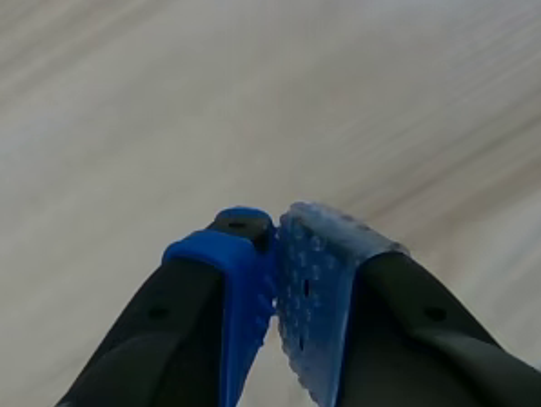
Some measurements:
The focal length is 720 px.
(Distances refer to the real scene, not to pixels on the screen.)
The distance of the spot at (x=353, y=129) from the spot at (x=496, y=375) is about 102 mm.
Measured from the camera, the spot at (x=353, y=129) is 174 mm away.
In the real scene, the spot at (x=529, y=104) and the spot at (x=273, y=108) are separated by 60 mm, point to point.
